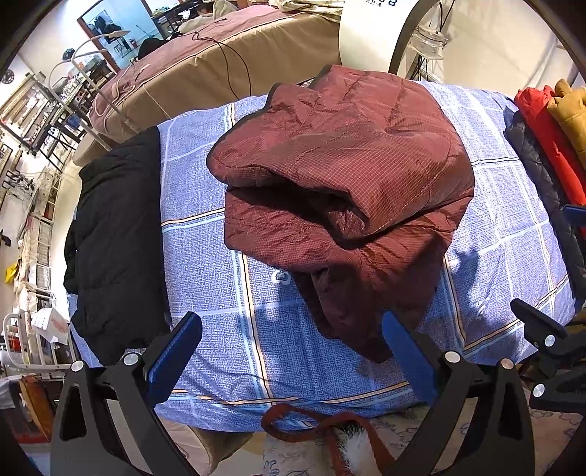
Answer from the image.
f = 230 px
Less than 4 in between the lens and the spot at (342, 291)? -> nope
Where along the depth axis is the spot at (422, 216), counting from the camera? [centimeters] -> Depth: 25.2 cm.
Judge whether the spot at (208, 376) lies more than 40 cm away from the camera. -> nope
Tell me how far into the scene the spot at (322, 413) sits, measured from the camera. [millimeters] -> Estimated at 247 mm.
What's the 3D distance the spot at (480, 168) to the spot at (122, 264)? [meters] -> The distance is about 0.656 m.
